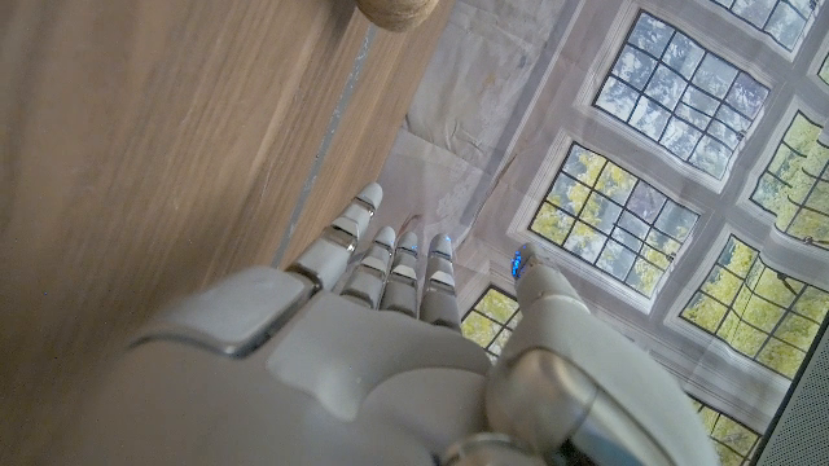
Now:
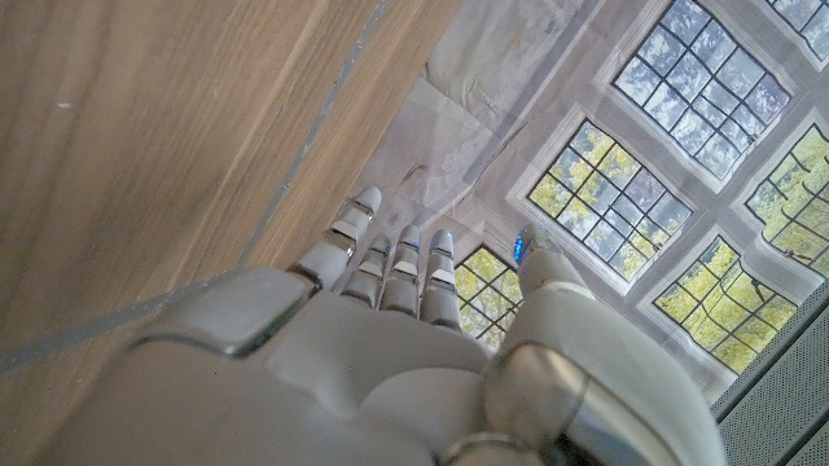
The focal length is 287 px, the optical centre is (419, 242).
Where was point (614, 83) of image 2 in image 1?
[595, 104]
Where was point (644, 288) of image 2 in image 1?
[667, 301]
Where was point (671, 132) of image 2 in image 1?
[660, 141]
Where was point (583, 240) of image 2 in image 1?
[594, 263]
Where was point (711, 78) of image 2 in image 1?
[688, 84]
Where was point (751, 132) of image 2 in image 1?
[739, 129]
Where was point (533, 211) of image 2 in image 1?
[537, 242]
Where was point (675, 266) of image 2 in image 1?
[694, 273]
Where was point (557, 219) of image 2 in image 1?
[564, 246]
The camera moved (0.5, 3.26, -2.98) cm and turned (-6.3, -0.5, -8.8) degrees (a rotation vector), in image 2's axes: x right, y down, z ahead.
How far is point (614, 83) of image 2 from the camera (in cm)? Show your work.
Match in image 1: (595, 104)
Lens distortion: small, but non-square pixels can throw off triangulation
Depth by eye ≈ 55.2 cm
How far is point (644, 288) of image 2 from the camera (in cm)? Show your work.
Match in image 1: (667, 301)
Lens distortion: small
Without the rotation = (667, 301) rotated by (6.3, 0.5, 8.8) degrees = (656, 306)
Disparity in y = 306 − 288 = 18 px
Pixels from centre = 306 − 242 = 64 px
Depth = (focal length × move down − pixels from centre × move ahead) ÷ disparity = (287 × 3.26 − 64 × (-2.98)) ÷ 18 = (935.62 − (-190.72)) ÷ 18 = 1126.34 ÷ 18 = 62.6 cm
